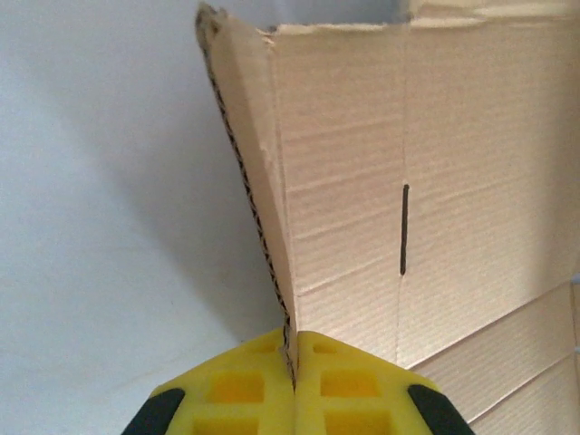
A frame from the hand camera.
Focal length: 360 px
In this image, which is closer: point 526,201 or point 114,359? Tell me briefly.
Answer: point 114,359
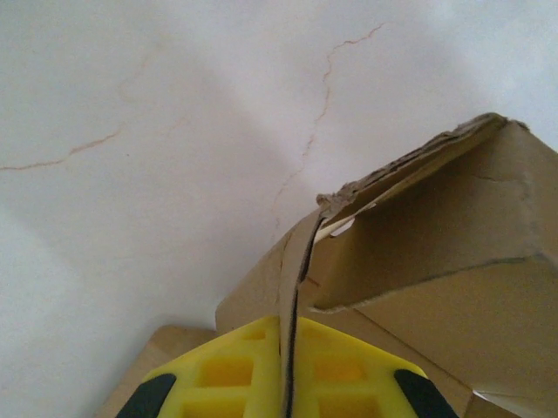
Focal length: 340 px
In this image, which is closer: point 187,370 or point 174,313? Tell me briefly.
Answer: point 187,370
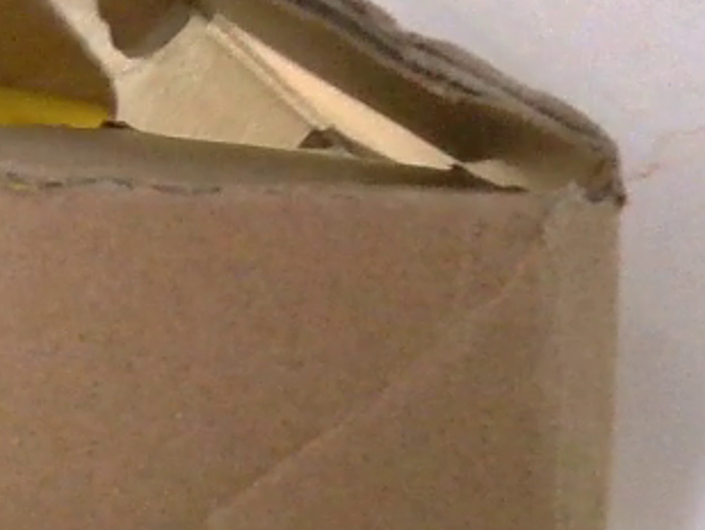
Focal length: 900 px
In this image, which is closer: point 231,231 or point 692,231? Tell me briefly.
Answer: point 231,231
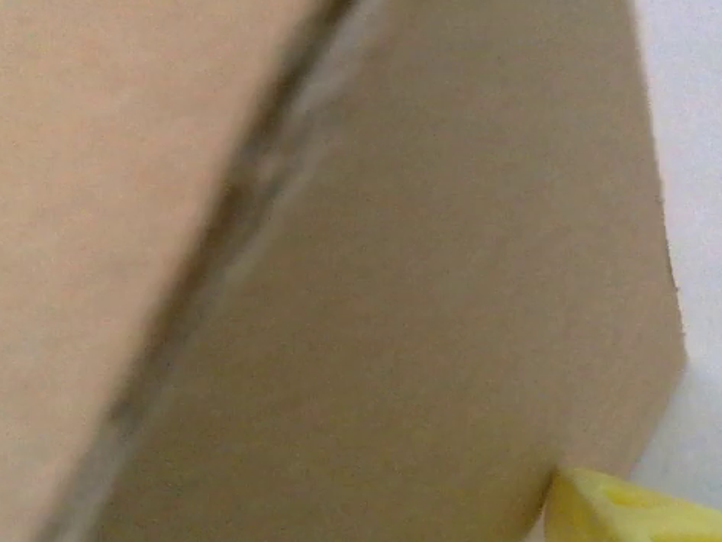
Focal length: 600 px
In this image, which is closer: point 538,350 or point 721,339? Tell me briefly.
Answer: point 538,350
